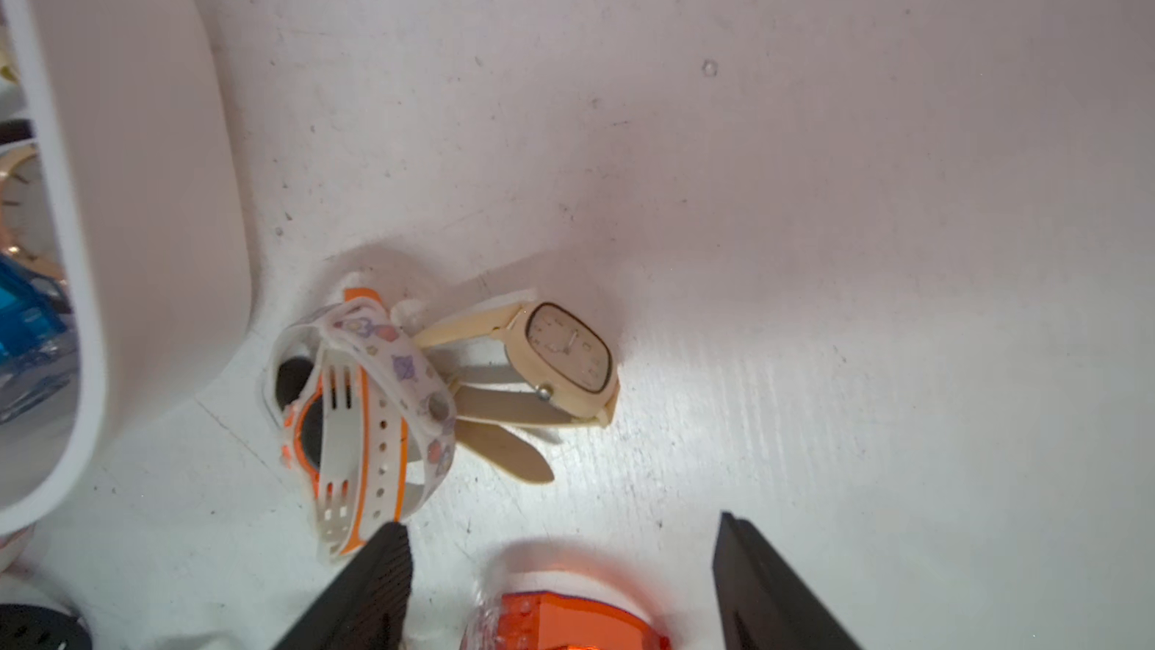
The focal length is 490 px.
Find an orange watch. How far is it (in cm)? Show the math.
Position in the image: (560, 629)
Endpoints: (460, 649), (671, 649)
Size in pixels = 671 - 460 = 211 px
True size ~ 7.2 cm
Depth = focal length * true size / size in pixels = 490 * 7.2 / 211 = 16.7 cm
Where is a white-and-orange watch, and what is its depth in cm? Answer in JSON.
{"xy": [338, 431], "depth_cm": 15.1}
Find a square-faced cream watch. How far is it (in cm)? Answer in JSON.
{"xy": [567, 348], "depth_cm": 14.2}
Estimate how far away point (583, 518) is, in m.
0.172
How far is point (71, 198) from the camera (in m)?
0.102
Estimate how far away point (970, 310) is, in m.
0.148
